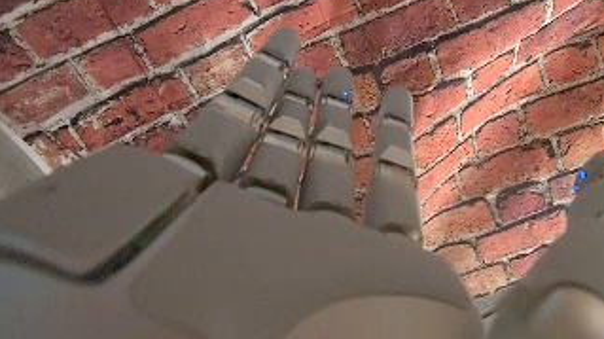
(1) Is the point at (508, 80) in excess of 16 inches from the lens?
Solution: yep
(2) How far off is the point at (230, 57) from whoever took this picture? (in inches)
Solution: 26.5 inches
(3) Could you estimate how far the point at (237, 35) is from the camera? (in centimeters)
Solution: 66.1 centimeters
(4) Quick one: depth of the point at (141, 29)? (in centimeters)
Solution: 64.7 centimeters
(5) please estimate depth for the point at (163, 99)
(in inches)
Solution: 27.5 inches
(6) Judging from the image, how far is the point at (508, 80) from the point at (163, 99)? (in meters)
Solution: 0.591 meters
